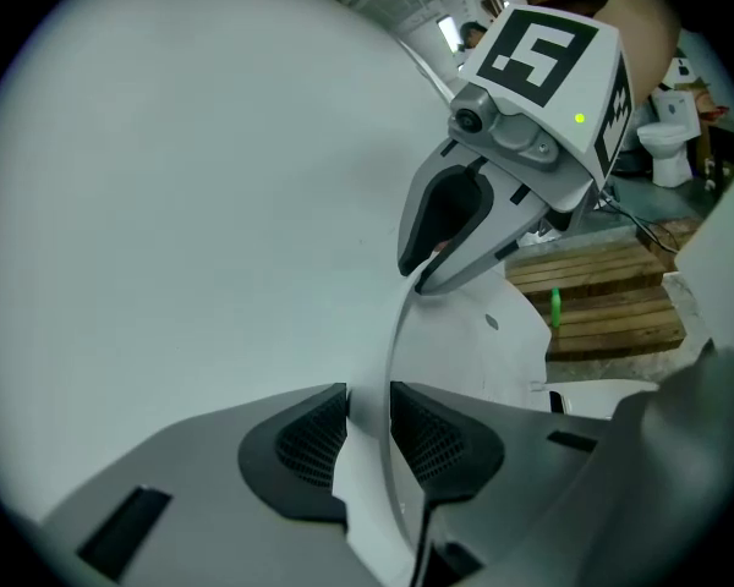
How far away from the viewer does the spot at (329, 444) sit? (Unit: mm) Looks like 83 millimetres.
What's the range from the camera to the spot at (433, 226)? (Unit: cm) Roughly 14.2 centimetres.
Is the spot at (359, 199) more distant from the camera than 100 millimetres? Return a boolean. True
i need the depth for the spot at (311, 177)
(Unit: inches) 7.2 inches.
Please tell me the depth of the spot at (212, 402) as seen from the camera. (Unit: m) About 0.103 metres.
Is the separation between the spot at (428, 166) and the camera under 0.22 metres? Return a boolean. True
